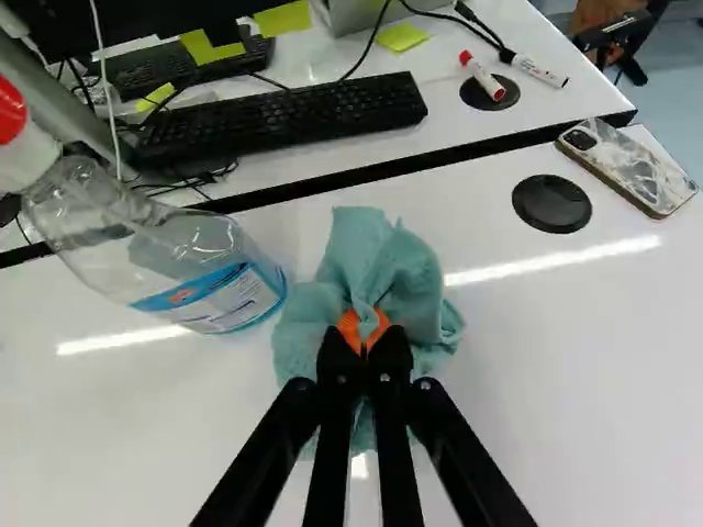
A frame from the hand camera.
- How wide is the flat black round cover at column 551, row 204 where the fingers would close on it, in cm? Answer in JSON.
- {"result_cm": 9.3}
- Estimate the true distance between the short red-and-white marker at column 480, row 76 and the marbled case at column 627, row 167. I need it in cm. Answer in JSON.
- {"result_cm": 24.3}
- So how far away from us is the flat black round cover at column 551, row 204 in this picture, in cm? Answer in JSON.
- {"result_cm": 32.0}
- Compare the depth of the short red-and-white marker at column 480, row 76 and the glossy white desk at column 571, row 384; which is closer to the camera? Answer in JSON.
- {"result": "glossy white desk"}
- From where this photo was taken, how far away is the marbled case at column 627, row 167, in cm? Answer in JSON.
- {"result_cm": 32.4}
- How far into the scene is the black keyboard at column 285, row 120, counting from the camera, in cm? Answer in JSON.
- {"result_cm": 38.7}
